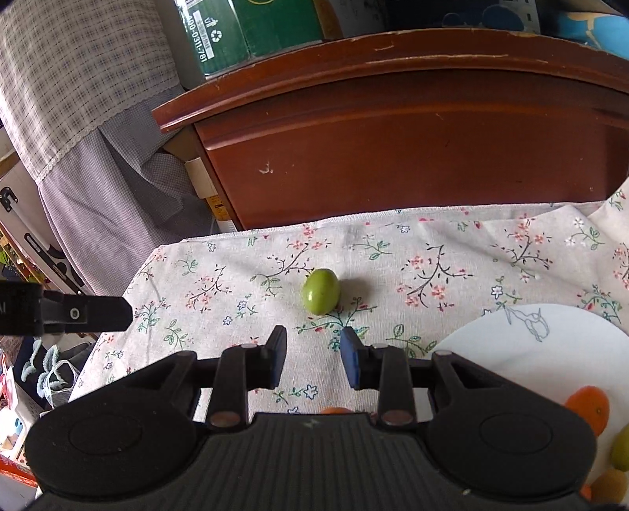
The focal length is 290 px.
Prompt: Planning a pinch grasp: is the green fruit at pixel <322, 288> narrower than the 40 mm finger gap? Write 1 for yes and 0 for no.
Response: 1

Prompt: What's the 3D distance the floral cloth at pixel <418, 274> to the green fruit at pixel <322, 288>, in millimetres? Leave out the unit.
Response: 73

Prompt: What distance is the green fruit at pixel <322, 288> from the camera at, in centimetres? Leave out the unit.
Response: 20.3

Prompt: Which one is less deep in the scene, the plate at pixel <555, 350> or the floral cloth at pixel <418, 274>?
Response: plate

